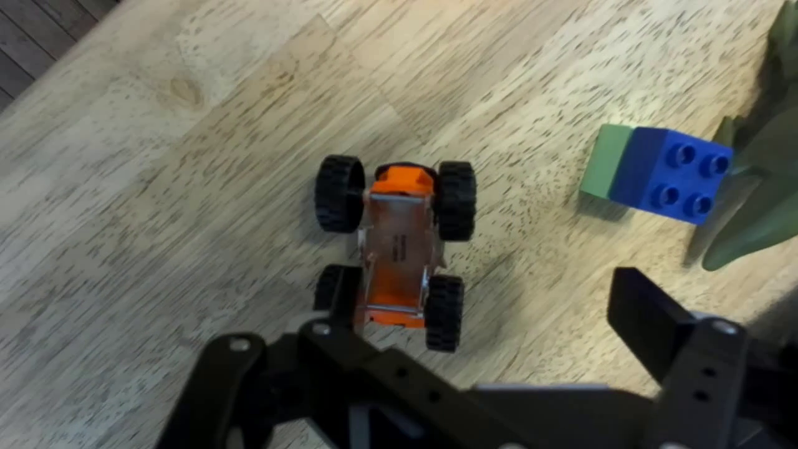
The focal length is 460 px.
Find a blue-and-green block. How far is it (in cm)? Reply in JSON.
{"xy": [661, 168], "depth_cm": 17.2}
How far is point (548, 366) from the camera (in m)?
0.239
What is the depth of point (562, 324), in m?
0.233
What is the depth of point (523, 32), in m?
0.185
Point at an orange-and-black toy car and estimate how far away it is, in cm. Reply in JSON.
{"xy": [399, 255], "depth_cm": 16.5}
